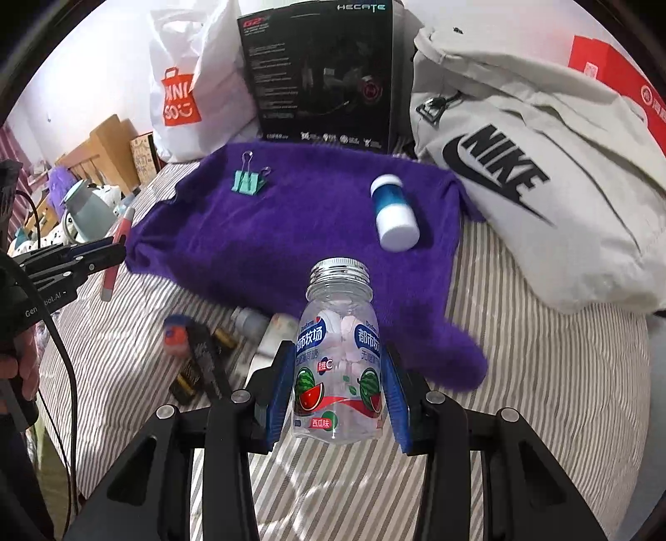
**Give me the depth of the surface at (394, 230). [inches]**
It's 8.3 in away.

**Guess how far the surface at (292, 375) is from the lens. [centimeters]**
I'd estimate 9.7 cm.

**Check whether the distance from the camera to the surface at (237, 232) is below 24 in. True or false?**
true

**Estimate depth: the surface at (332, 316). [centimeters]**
The camera is 10.0 cm from the surface at (332, 316).

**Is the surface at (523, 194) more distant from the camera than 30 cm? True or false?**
false

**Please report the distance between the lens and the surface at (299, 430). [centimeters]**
Its depth is about 8.6 cm.

